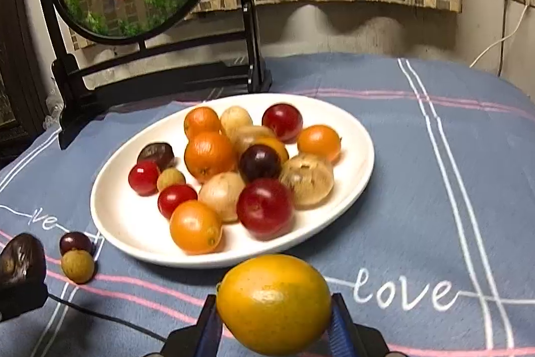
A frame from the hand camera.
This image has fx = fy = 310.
With one ping from a sonar on the camera, would it pick up the echo off the large yellow-green fruit at (x=273, y=301) after the one off the larger dark red fruit at (x=265, y=207)?
(1) yes (2) no
(2) no
When painting this scene from back to front, would the large yellow-green fruit at (x=273, y=301) be painted before the larger dark red fruit at (x=265, y=207)?
(1) yes (2) no
(2) no
